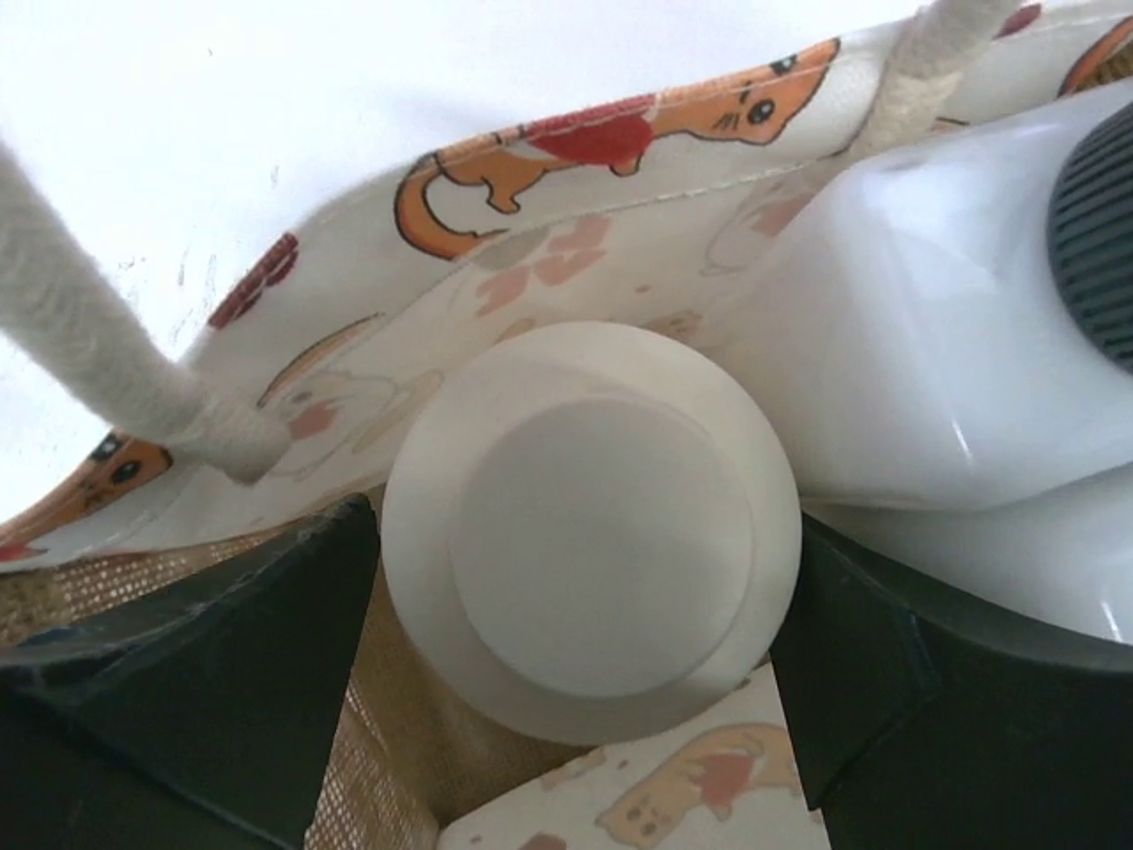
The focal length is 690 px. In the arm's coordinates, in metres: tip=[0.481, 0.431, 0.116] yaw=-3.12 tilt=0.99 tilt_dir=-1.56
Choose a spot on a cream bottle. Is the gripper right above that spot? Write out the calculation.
Cream bottle: at (593, 533)
Where the gripper would land: (562, 511)
Error right in the picture ≈ 0.004 m
Error up in the picture ≈ -0.002 m
Picture right, in the arm's axes = (cos(yaw), sin(yaw)) = (cos(-3.12), sin(-3.12)) = (-1.000, -0.022)
Picture up, in the arm's axes = (-sin(yaw), cos(yaw)) = (0.022, -1.000)
Move = error right * picture right + error up * picture up = 0.004 * (-1.000, -0.022) + (-0.002) * (0.022, -1.000) = (-0.004, 0.002) m
Goal = tip + move = (0.481, 0.431) + (-0.004, 0.002) = (0.477, 0.433) m
Length of the move = sqrt((-0.004)^2 + 0.002^2) = 0.004 m
Lined up (within 0.02 m)? 0.004 < 0.02, so yes
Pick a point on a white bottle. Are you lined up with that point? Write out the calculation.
White bottle: at (921, 372)
Where the gripper would land: (562, 511)
Error right in the picture ≈ 0.041 m
Error up in the picture ≈ 0.017 m
Picture right, in the arm's axes = (cos(yaw), sin(yaw)) = (cos(-3.12), sin(-3.12)) = (-1.000, -0.022)
Picture up, in the arm's axes = (-sin(yaw), cos(yaw)) = (0.022, -1.000)
Move = error right * picture right + error up * picture up = 0.041 * (-1.000, -0.022) + 0.017 * (0.022, -1.000) = (-0.041, -0.018) m
Goal = tip + move = (0.481, 0.431) + (-0.041, -0.018) = (0.440, 0.413) m
Length of the move = sqrt((-0.041)^2 + (-0.018)^2) = 0.045 m
Lined up (within 0.02 m)? 0.045 >= 0.02, so no
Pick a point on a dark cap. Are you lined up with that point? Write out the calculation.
Dark cap: at (1103, 231)
Where the gripper would land: (562, 511)
Error right in the picture ≈ 0.056 m
Error up in the picture ≈ 0.031 m
Picture right, in the arm's axes = (cos(yaw), sin(yaw)) = (cos(-3.12), sin(-3.12)) = (-1.000, -0.022)
Picture up, in the arm's axes = (-sin(yaw), cos(yaw)) = (0.022, -1.000)
Move = error right * picture right + error up * picture up = 0.056 * (-1.000, -0.022) + 0.031 * (0.022, -1.000) = (-0.055, -0.032) m
Goal = tip + move = (0.481, 0.431) + (-0.055, -0.032) = (0.426, 0.399) m
Length of the move = sqrt((-0.055)^2 + (-0.032)^2) = 0.064 m
Lined up (within 0.02 m)? 0.064 >= 0.02, so no
